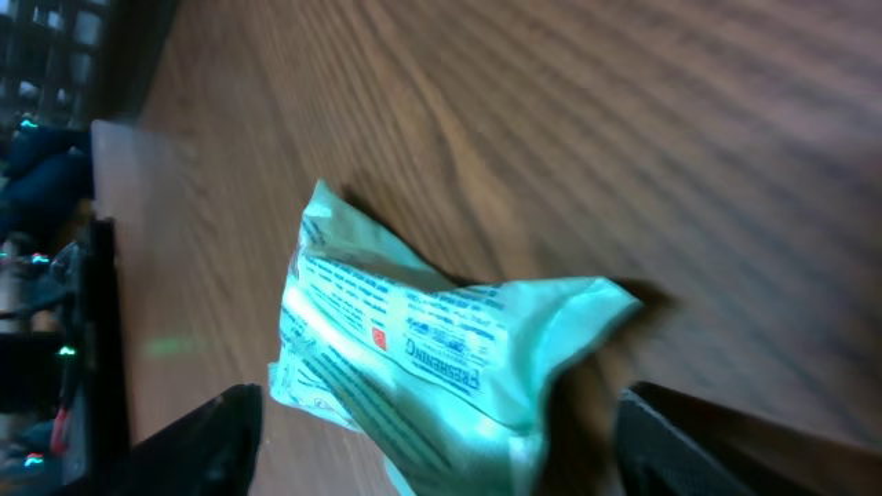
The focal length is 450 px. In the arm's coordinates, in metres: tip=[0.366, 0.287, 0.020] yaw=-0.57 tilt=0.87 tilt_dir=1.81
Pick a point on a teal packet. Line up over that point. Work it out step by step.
Teal packet: pixel (423, 360)
Spot straight below the gripper: (469, 401)
Gap right in the image ≈ -0.014 m
Gap up in the image ≈ 0.009 m
Image right, in the arm's axes = (cos(yaw), sin(yaw)) = (cos(-0.57), sin(-0.57)) = (0.842, -0.540)
Image up, in the arm's axes = (-sin(yaw), cos(yaw)) = (0.540, 0.842)
Move = gap right × image right + gap up × image up = -0.014 × (0.842, -0.540) + 0.009 × (0.540, 0.842) = (-0.007, 0.015) m
New position = tip + move = (0.366, 0.287) + (-0.007, 0.015) = (0.359, 0.302) m
Distance to move = √((-0.007)² + 0.015²) = 0.017 m
Lined up before moving (within 0.02 m)? 0.017 < 0.02, so yes
